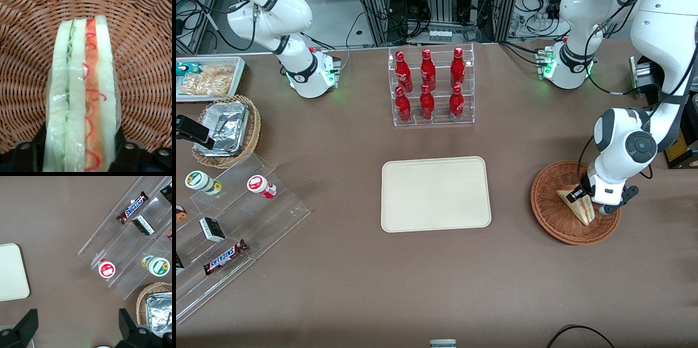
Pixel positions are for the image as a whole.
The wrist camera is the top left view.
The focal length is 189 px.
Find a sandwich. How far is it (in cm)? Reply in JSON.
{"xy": [82, 106], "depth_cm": 13.7}
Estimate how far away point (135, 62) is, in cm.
21.4
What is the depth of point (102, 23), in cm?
17.1
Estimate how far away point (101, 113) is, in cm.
13.6
